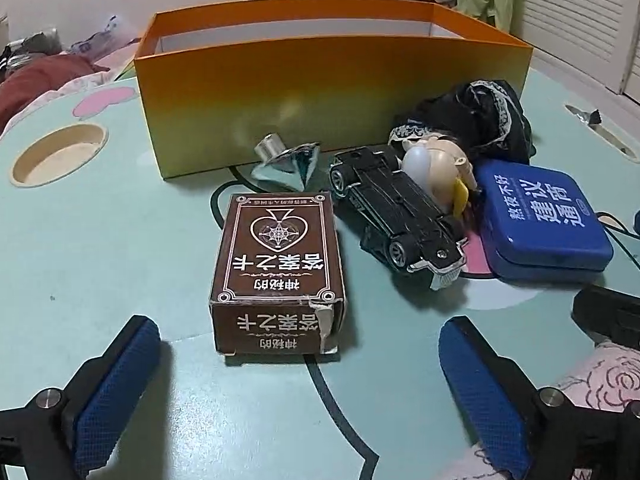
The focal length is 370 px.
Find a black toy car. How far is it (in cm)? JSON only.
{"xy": [398, 209], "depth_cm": 12.7}
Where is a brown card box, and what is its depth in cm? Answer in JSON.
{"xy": [279, 271], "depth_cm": 10.9}
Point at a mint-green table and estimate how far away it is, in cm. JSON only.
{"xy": [62, 250], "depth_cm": 14.9}
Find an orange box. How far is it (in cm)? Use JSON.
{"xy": [329, 90], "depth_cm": 17.3}
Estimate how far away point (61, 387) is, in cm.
9.8
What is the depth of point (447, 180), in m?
0.14
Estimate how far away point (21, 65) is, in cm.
96.0
